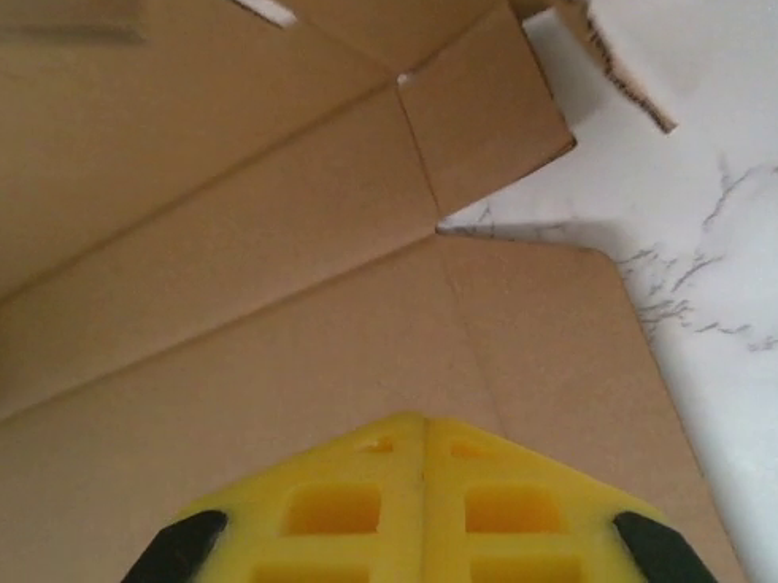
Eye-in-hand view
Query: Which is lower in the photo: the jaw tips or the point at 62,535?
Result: the point at 62,535
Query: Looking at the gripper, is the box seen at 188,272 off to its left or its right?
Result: left
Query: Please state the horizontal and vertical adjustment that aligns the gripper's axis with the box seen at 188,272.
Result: left by 8.9 cm; down by 4.9 cm
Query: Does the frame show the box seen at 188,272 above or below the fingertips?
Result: above
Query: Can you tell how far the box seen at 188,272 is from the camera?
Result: 23.5 cm
